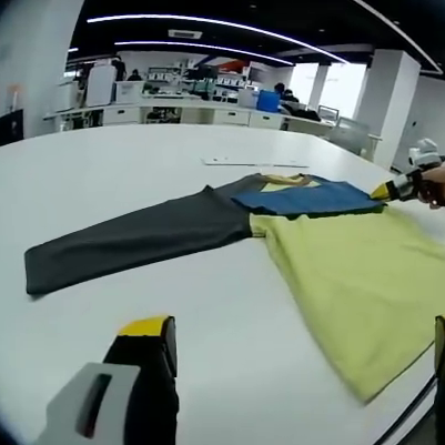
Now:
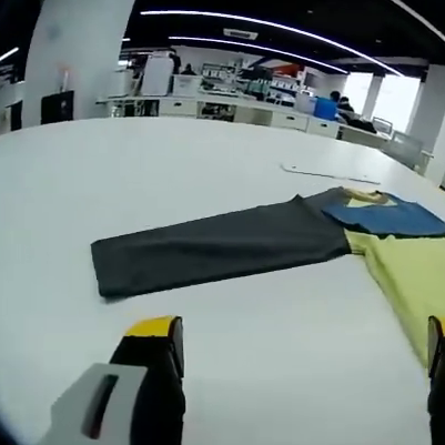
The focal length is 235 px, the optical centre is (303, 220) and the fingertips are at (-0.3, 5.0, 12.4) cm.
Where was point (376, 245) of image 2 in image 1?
[278, 226]
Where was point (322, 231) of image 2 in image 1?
[224, 217]
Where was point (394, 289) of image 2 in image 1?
[291, 268]
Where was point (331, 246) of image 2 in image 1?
[228, 231]
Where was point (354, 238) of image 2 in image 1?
[257, 221]
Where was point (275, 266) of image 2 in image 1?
[172, 254]
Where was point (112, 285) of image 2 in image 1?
[36, 284]
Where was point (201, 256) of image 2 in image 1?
[106, 252]
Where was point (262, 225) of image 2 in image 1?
[166, 218]
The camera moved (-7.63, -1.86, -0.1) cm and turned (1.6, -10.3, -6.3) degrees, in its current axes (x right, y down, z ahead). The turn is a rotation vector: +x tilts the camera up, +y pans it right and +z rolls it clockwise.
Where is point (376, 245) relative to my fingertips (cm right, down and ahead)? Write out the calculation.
Same point in image 1: (278, 226)
Lens distortion: small
Corrected for the turn = (278, 226) rotated by (-1.6, 10.3, 6.3) degrees = (319, 232)
Parallax in x = 319 - 376 = -57 px
Pixels from centre = 319 - 303 = 16 px
Depth = (focal length * move right - pixels from centre * move ahead) / parallax = (235 * (-7.63) - 16 * (-0.1)) / (-57) = (-1793.05 - (-1.6)) / (-57) = -1791.45 / (-57) = 31.4 cm
Right of the camera ≈ 10.2 cm
Down from the camera ≈ 3.5 cm
Offset = (right, down, depth) - fingertips = (10.2, 3.5, 31.4) - (-0.3, 5.0, 12.4) = (10.5, -1.5, 19.0) cm
Between the fingers? no
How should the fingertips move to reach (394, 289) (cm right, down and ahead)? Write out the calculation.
Same point in image 1: (291, 268)
Lens distortion: too large to triangulate
Depth ≈ 25.1 cm
Right of the camera ≈ 10.7 cm
Down from the camera ≈ 8.0 cm
Offset = (right, down, depth) - fingertips = (10.7, 8.0, 25.1) - (-0.3, 5.0, 12.4) = (11.0, 3.0, 12.7) cm
Between the fingers? no
